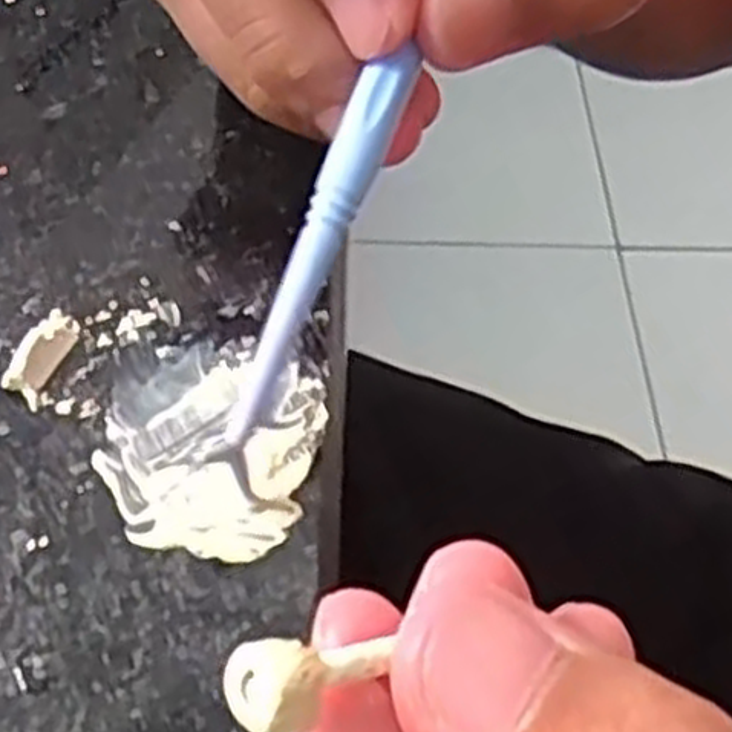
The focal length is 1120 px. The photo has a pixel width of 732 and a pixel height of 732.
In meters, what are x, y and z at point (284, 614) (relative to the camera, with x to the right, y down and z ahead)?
(-0.010, 0.028, 0.134)

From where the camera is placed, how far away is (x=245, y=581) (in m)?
0.14

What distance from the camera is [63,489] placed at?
0.14m

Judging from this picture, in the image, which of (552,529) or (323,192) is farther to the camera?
(552,529)

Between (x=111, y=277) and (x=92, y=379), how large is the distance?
19mm

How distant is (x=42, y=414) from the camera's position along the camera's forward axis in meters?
0.15

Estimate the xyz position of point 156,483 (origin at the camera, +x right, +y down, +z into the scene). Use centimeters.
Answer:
(-2.7, 1.5, 14.4)

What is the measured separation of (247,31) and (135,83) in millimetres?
58

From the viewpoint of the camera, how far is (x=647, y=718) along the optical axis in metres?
0.10

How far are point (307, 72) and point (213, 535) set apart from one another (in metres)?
0.06

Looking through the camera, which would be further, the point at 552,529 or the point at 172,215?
the point at 552,529

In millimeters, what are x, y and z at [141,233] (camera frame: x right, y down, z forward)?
(-35, -21, 172)

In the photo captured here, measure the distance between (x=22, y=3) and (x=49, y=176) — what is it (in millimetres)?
56

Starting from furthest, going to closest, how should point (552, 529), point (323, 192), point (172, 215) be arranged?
point (552, 529)
point (172, 215)
point (323, 192)

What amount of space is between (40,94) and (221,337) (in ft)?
0.22

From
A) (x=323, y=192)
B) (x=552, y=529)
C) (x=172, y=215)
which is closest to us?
(x=323, y=192)

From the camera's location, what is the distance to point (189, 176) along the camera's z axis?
0.594 feet

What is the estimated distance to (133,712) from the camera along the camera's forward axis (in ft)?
0.41

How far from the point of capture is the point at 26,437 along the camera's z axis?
0.484 feet

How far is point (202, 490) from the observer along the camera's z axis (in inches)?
5.64

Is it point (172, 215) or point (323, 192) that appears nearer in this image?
point (323, 192)

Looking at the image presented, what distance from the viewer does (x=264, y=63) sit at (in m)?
0.15
